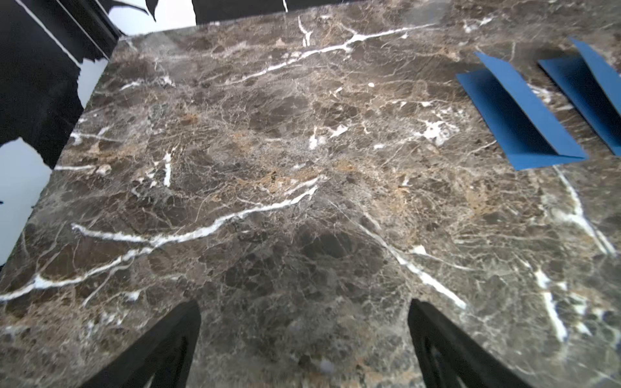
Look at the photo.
1. In image terms, is the blue paper seen at column 535, row 142 left of the end effector?
no
2. By how much should the gripper move forward to bring its tips level with the blue paper seen at column 535, row 142?
around 12.5 cm
